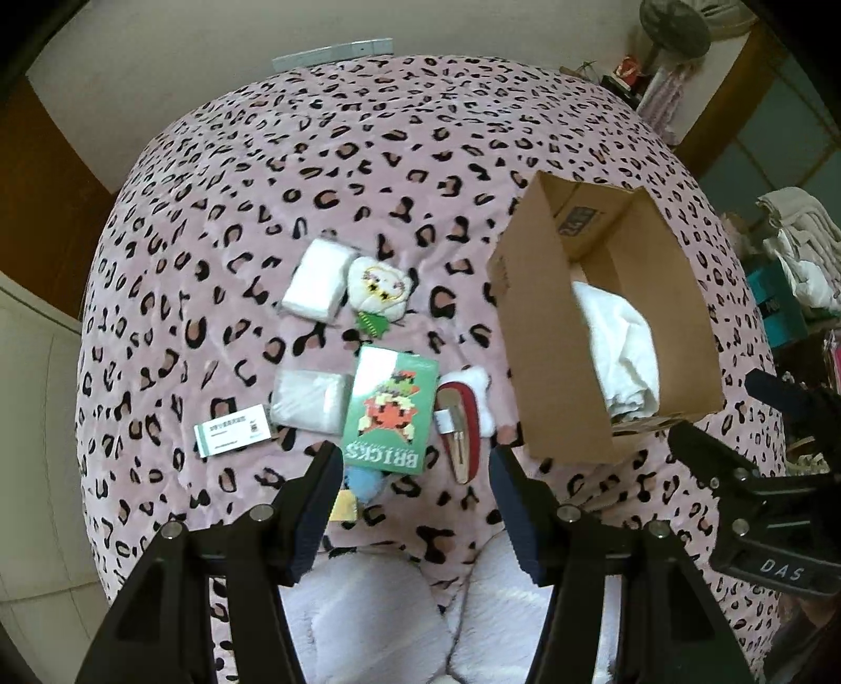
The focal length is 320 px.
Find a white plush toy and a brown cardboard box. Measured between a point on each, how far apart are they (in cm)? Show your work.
White plush toy: pixel (378, 288), depth ≈ 32.6 cm
Brown cardboard box: pixel (605, 236), depth ≈ 30.2 cm
Offset in the image plane ≈ 26.4 cm
Depth offset = 32.6 - 30.2 = 2.4 cm
Total distance = sqrt(offset in the image plane^2 + depth offset^2) = sqrt(26.4^2 + 2.4^2) = 26.5 cm
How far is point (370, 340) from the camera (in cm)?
34.2
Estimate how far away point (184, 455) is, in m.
0.306
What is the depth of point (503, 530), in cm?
31.0
